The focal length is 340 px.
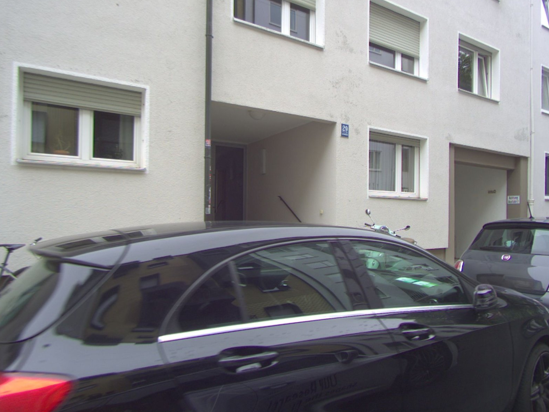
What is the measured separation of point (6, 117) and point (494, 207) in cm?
1302

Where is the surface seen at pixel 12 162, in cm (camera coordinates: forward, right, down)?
(428, -337, -53)

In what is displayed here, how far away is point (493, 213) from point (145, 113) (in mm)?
11370

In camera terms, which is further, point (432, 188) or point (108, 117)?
point (432, 188)

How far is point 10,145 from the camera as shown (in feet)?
14.2

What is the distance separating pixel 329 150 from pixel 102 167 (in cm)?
430

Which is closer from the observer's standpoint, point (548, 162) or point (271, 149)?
point (271, 149)

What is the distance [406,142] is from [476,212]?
545 cm

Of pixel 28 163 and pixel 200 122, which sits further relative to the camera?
pixel 200 122

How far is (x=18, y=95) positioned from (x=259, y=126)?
522 cm

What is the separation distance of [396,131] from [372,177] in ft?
3.75

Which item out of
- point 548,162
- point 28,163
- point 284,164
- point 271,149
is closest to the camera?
point 28,163

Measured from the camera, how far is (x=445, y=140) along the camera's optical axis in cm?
897

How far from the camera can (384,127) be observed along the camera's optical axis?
7.80 metres

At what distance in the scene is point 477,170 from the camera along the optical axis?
39.7ft

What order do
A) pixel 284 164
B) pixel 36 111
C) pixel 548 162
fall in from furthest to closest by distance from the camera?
1. pixel 548 162
2. pixel 284 164
3. pixel 36 111

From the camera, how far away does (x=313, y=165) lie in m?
7.55

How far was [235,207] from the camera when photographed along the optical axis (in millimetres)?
11153

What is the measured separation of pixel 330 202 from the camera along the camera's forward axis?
711 cm

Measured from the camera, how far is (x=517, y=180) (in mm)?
11052

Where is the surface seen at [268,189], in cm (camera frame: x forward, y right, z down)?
(925, -17, -42)

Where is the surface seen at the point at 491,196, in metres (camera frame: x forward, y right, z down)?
(11.70, 7.21, -0.30)

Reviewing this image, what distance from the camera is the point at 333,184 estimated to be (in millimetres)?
7043
